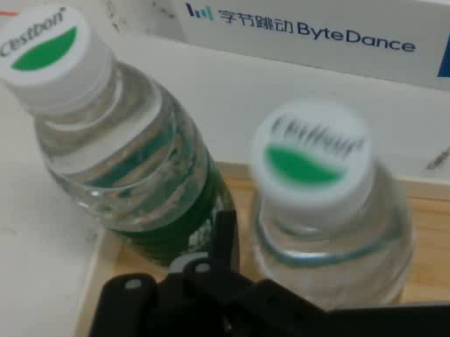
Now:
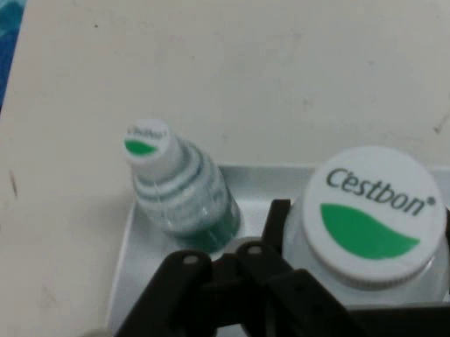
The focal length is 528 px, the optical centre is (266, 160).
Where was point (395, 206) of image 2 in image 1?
moved
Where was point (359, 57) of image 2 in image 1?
out of view
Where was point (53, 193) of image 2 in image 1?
out of view
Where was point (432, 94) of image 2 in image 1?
out of view
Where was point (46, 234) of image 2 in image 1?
out of view
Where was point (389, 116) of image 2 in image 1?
out of view
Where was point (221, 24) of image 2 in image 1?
out of view
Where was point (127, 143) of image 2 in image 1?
out of view
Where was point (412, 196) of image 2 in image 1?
moved
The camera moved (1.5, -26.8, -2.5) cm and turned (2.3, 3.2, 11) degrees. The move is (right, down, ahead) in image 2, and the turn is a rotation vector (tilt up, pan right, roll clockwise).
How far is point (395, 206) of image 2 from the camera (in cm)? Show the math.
In image 1: it moved, so can't triangulate
Depth ≈ 14.7 cm
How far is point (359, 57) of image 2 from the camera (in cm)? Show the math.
In image 1: out of view, so can't triangulate
Depth ≈ 53.3 cm
